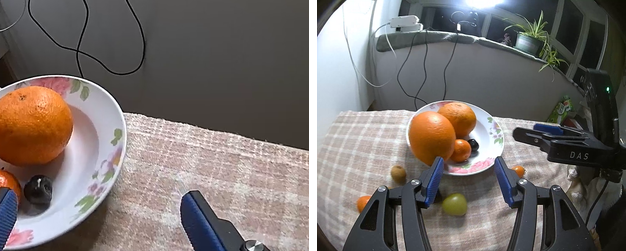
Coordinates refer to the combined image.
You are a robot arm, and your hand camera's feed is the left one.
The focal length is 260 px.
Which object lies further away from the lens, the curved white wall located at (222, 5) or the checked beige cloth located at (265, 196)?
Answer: The curved white wall
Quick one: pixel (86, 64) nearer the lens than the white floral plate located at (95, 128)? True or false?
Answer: False
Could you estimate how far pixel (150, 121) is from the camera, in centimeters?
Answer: About 24.8 centimeters
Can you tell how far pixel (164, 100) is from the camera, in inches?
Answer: About 23.6 inches
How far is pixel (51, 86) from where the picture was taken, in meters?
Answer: About 0.244 meters
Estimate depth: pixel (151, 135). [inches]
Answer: About 9.2 inches
